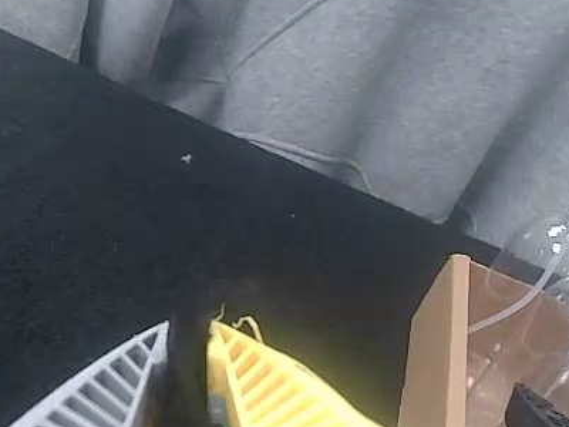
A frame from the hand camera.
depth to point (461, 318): 26.4 centimetres
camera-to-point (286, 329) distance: 31.2 centimetres
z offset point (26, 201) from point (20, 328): 6.0 centimetres
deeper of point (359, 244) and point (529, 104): Point (529, 104)
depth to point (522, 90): 52.4 centimetres
